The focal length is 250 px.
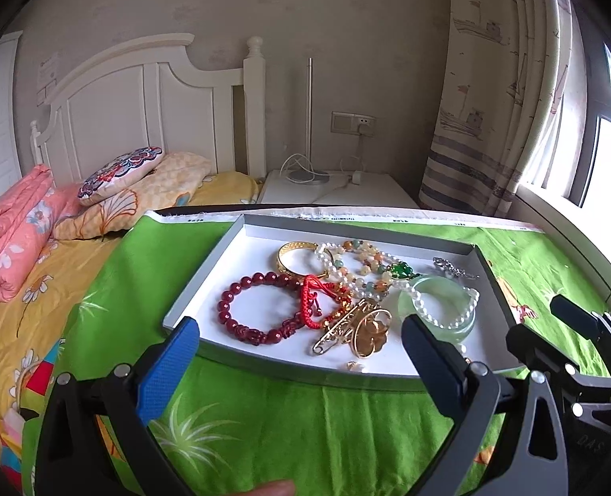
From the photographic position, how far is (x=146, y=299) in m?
0.20

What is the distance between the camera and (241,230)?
0.28 meters

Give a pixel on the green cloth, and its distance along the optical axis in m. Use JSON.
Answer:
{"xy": [302, 426], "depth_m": 0.129}

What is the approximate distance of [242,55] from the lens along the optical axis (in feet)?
2.30

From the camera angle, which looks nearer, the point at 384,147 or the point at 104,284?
the point at 104,284

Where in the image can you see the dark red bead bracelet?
(258, 306)

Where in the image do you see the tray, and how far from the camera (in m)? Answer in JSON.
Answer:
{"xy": [206, 274], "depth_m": 0.215}

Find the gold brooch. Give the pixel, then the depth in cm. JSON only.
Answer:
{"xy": [365, 326], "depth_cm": 18.6}

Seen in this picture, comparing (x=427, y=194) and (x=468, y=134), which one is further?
(x=427, y=194)

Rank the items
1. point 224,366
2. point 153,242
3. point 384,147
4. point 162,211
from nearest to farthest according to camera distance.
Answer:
point 224,366, point 153,242, point 162,211, point 384,147

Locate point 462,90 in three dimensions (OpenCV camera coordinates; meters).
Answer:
(0.495, -0.493, 0.533)

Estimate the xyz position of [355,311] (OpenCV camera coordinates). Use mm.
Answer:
(42, 54, 202)

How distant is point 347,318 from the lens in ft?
0.64

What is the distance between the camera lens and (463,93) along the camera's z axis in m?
0.54

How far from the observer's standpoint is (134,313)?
0.613 ft

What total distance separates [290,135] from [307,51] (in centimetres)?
36.3

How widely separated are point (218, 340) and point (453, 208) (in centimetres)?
79.1

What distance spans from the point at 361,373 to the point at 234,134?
963 millimetres

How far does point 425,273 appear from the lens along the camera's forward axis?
25.4cm

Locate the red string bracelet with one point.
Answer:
(314, 302)

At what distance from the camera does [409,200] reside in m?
0.79

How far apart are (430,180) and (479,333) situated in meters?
0.68
